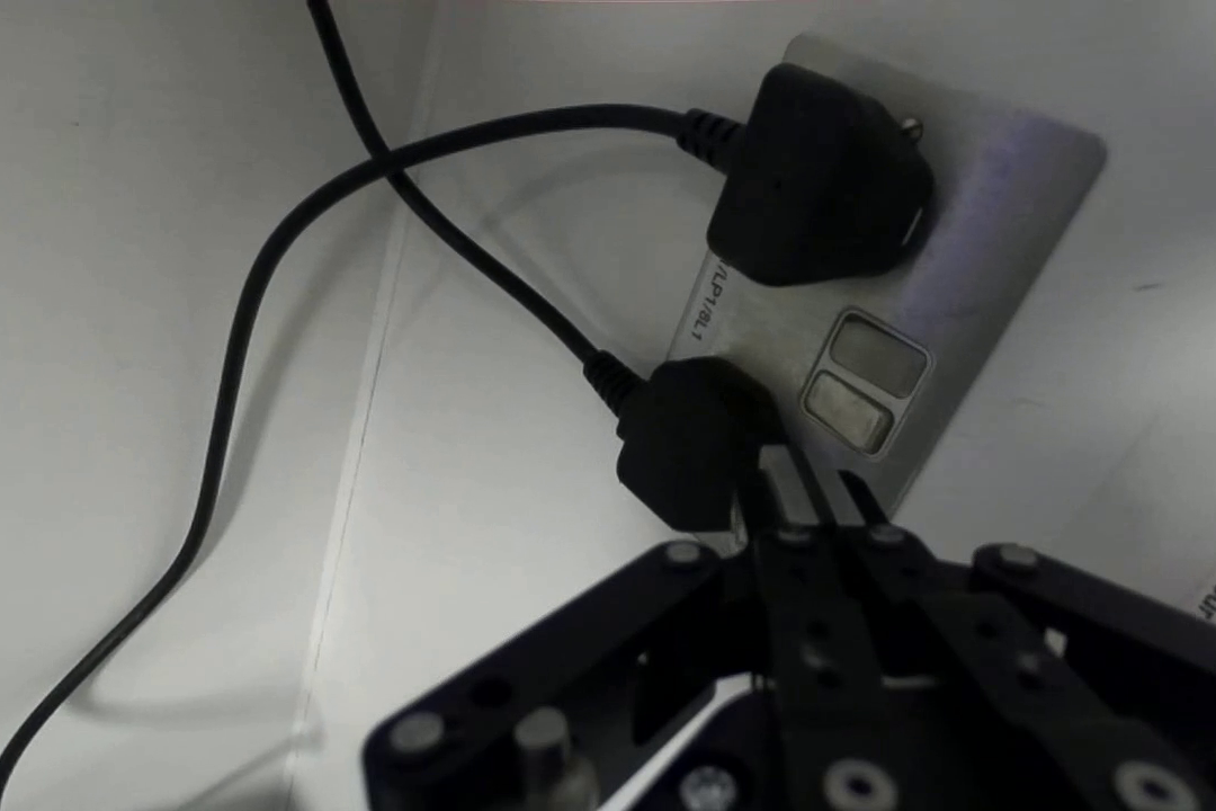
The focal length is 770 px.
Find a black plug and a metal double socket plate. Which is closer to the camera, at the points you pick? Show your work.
Black plug: at (828, 189), depth ≈ 17.9 cm
Metal double socket plate: at (867, 350), depth ≈ 20.2 cm
Comparison: 17.9 < 20.2
Closer: black plug
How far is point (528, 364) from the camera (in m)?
0.303
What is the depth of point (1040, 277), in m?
0.173
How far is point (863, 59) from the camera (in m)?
0.195
